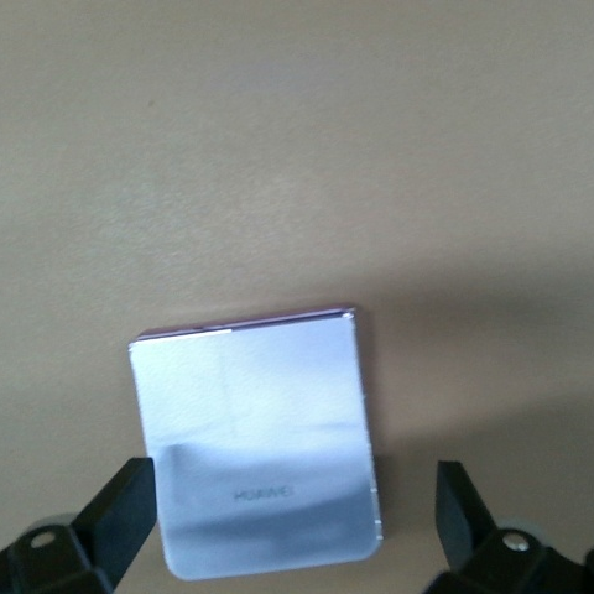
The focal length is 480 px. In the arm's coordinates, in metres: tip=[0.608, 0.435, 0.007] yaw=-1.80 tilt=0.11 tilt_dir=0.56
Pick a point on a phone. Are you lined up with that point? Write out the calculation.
Phone: pixel (255, 446)
Spot straight below the gripper: (300, 473)
Offset right in the image ~ -0.014 m
Offset up in the image ~ 0.011 m
Image right, in the arm's axes = (cos(yaw), sin(yaw)) = (cos(-1.80), sin(-1.80)) = (-0.227, -0.974)
Image up, in the arm's axes = (-sin(yaw), cos(yaw)) = (0.974, -0.227)
Move = offset right * image right + offset up * image up = -0.014 * (-0.227, -0.974) + 0.011 * (0.974, -0.227) = (0.014, 0.011) m
New position = tip + move = (0.608, 0.435) + (0.014, 0.011) = (0.622, 0.446) m
Distance to move = sqrt(0.014**2 + 0.011**2) = 0.018 m
Lined up (within 0.02 m)? 0.018 < 0.02, so yes
